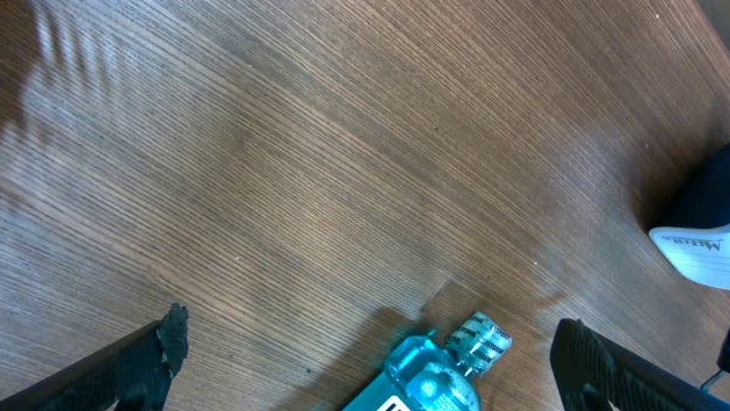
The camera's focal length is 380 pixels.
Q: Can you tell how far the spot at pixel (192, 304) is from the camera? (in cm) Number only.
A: 22.2
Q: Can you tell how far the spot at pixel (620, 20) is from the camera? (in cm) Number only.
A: 27.1
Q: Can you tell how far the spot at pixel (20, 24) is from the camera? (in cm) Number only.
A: 17.8
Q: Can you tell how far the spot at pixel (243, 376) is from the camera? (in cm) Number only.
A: 23.9
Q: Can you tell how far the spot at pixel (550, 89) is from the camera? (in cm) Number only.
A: 26.6
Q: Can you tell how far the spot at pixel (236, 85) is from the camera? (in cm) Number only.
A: 20.8
